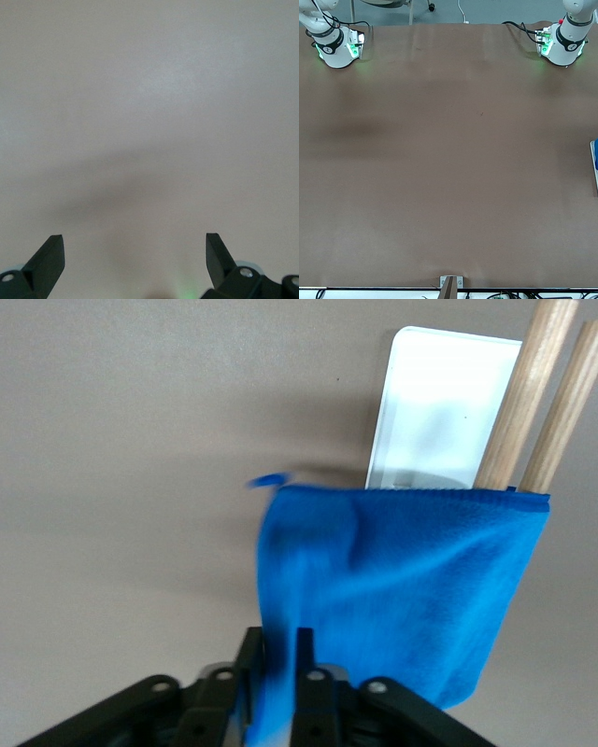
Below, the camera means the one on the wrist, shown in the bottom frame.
Is pixel (30, 430) further back in the scene than the rods at (523, 401)? Answer yes or no.
Yes
Is the base plate at (440, 401) further back in the scene than pixel (185, 660)? Answer yes or no.
No
Is pixel (25, 459) further back in the scene than pixel (285, 526)? Answer yes or no.
Yes
Is pixel (485, 456) further back in the scene than pixel (98, 683)? Answer yes or no.
No
